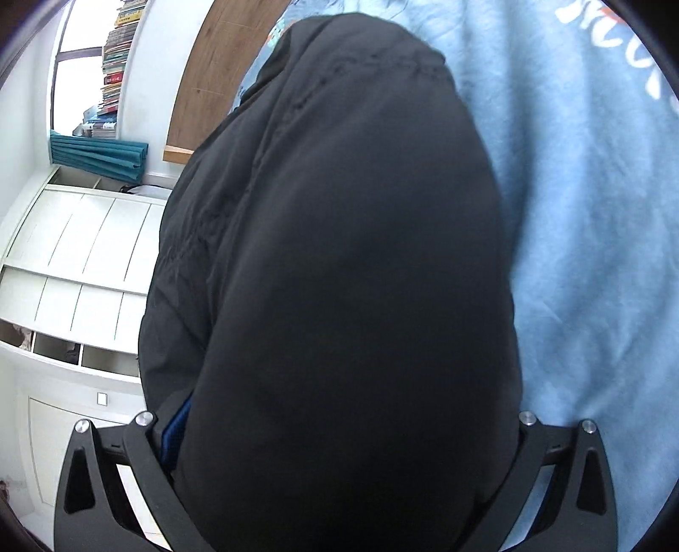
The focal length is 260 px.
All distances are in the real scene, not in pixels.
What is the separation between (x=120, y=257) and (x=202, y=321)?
1553 mm

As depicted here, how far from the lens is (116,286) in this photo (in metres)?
1.049

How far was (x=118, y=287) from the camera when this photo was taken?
1054mm

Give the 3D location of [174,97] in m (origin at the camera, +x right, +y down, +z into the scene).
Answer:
(-0.955, -1.115, 1.013)

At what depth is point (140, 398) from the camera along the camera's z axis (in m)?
1.312

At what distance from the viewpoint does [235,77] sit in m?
0.994

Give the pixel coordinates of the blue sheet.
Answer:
(594, 255)

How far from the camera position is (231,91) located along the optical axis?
1.064m

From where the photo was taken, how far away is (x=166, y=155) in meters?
1.303

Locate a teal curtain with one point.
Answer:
[97, 155]

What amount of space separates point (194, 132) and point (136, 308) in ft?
3.606

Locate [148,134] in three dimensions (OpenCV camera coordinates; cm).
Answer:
(-124.0, -99.8, 117.5)

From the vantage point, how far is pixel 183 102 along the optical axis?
1049 mm

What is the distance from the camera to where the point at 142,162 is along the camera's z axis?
4.167 feet
